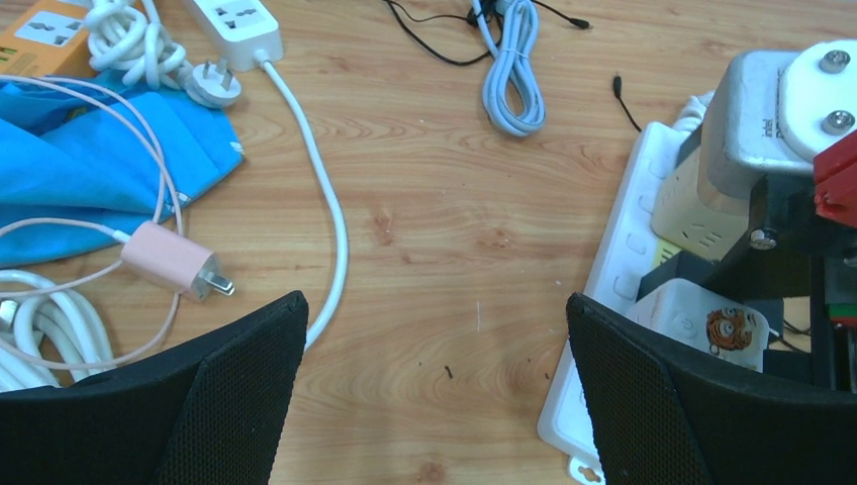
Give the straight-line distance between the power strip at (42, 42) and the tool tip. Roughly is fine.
0.37 m
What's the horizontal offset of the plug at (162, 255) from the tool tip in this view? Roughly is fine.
0.16 m to the left
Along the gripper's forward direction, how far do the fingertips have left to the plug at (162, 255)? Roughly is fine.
0.07 m
